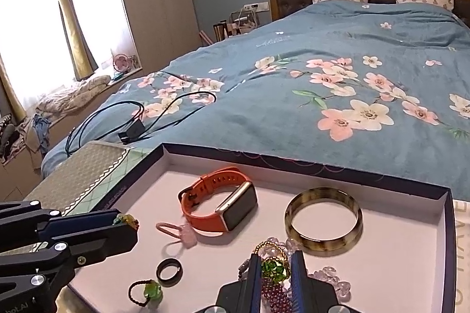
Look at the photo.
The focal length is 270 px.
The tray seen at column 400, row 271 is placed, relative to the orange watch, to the right in this shot.
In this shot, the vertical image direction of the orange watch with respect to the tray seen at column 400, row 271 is up.
